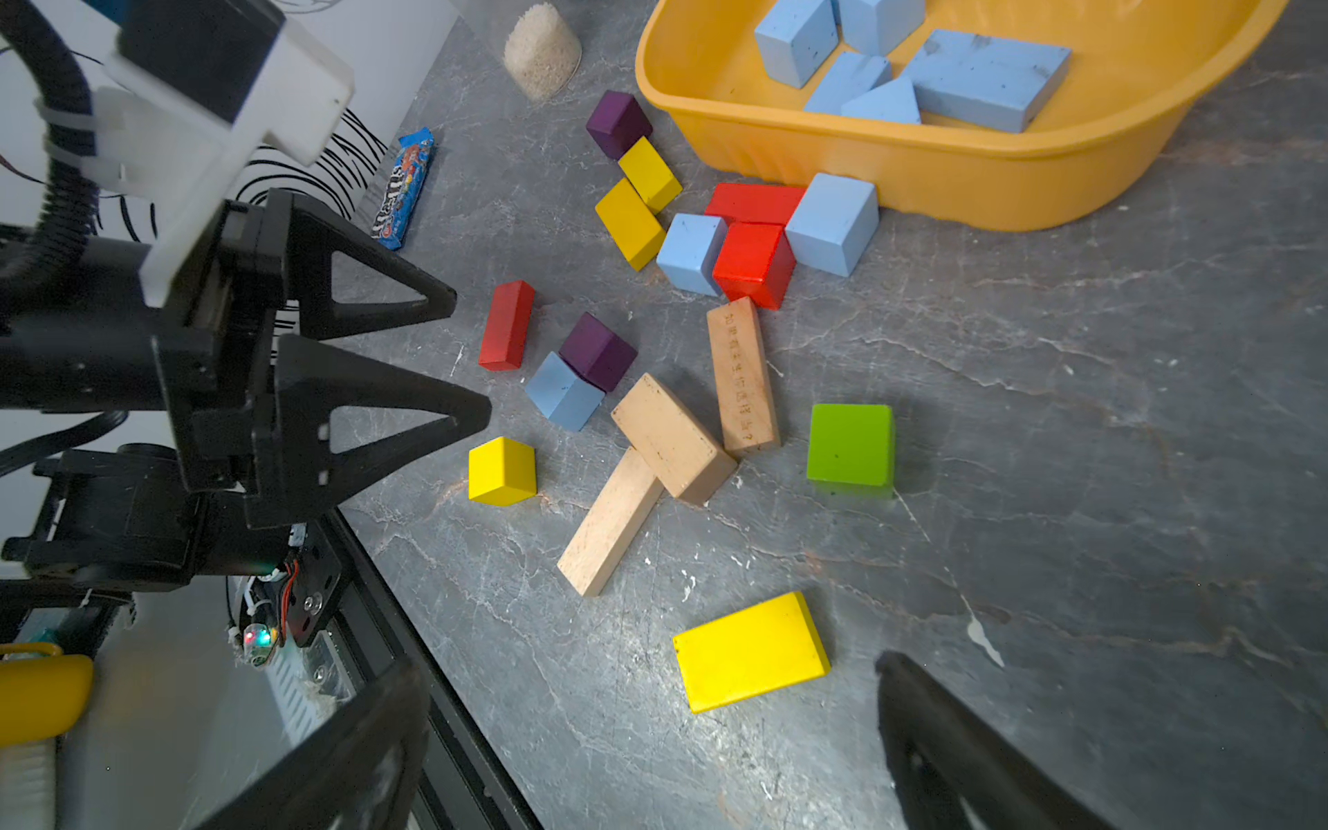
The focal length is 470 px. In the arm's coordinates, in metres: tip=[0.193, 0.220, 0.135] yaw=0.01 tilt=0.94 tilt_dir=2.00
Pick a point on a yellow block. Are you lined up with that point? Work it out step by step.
Yellow block: pixel (754, 652)
Going straight down, the gripper lands at: (789, 643)
Offset right in the image ≈ -0.015 m
Offset up in the image ≈ -0.004 m
Image right, in the arm's axes = (cos(yaw), sin(yaw)) = (cos(0.01), sin(0.01)) = (1.000, 0.010)
Image up, in the arm's axes = (-sin(yaw), cos(yaw)) = (-0.010, 1.000)
Move = offset right · image right + offset up · image up = -0.015 · (1.000, 0.010) + (-0.004) · (-0.010, 1.000) = (-0.015, -0.004) m
New position = tip + move = (0.193, 0.220) + (-0.015, -0.004) = (0.178, 0.216) m
Length of the move = √((-0.015)² + (-0.004)²) = 0.016 m
Lined up (within 0.02 m)? 0.016 < 0.02, so yes
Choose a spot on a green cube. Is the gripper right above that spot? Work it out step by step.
Green cube: pixel (851, 454)
Going straight down, the gripper lands at: (789, 643)
Offset right in the image ≈ 0.035 m
Offset up in the image ≈ 0.066 m
Image right, in the arm's axes = (cos(yaw), sin(yaw)) = (cos(0.01), sin(0.01)) = (1.000, 0.010)
Image up, in the arm's axes = (-sin(yaw), cos(yaw)) = (-0.010, 1.000)
Move = offset right · image right + offset up · image up = 0.035 · (1.000, 0.010) + 0.066 · (-0.010, 1.000) = (0.034, 0.066) m
New position = tip + move = (0.193, 0.220) + (0.034, 0.066) = (0.227, 0.286) m
Length of the move = √(0.034² + 0.066²) = 0.074 m
Lined up (within 0.02 m)? 0.074 ≥ 0.02, so no
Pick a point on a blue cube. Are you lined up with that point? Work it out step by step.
Blue cube: pixel (837, 217)
Going straight down, the gripper lands at: (789, 643)
Offset right in the image ≈ 0.044 m
Offset up in the image ≈ 0.168 m
Image right, in the arm's axes = (cos(yaw), sin(yaw)) = (cos(0.01), sin(0.01)) = (1.000, 0.010)
Image up, in the arm's axes = (-sin(yaw), cos(yaw)) = (-0.010, 1.000)
Move = offset right · image right + offset up · image up = 0.044 · (1.000, 0.010) + 0.168 · (-0.010, 1.000) = (0.042, 0.168) m
New position = tip + move = (0.193, 0.220) + (0.042, 0.168) = (0.235, 0.388) m
Length of the move = √(0.042² + 0.168²) = 0.173 m
Lined up (within 0.02 m)? 0.173 ≥ 0.02, so no
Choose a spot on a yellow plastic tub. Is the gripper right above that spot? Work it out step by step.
Yellow plastic tub: pixel (1155, 50)
Going straight down, the gripper lands at: (789, 643)
Offset right in the image ≈ 0.169 m
Offset up in the image ≈ 0.212 m
Image right, in the arm's axes = (cos(yaw), sin(yaw)) = (cos(0.01), sin(0.01)) = (1.000, 0.010)
Image up, in the arm's axes = (-sin(yaw), cos(yaw)) = (-0.010, 1.000)
Move = offset right · image right + offset up · image up = 0.169 · (1.000, 0.010) + 0.212 · (-0.010, 1.000) = (0.167, 0.214) m
New position = tip + move = (0.193, 0.220) + (0.167, 0.214) = (0.360, 0.434) m
Length of the move = √(0.167² + 0.214²) = 0.271 m
Lined up (within 0.02 m)? 0.271 ≥ 0.02, so no
